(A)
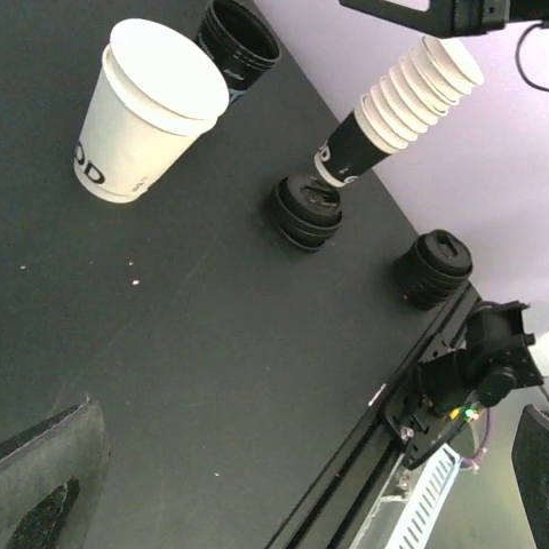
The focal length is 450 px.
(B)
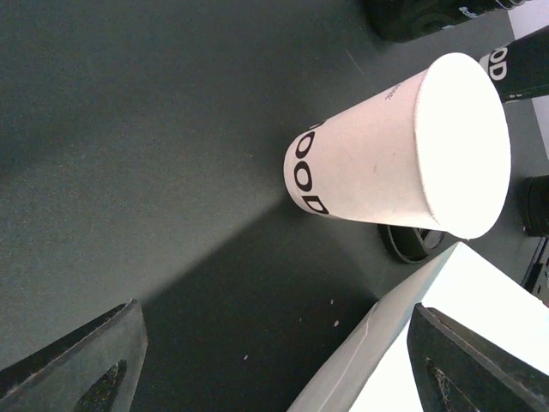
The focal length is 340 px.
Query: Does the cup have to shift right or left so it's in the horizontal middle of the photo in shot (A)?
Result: right
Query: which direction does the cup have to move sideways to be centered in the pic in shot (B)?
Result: left
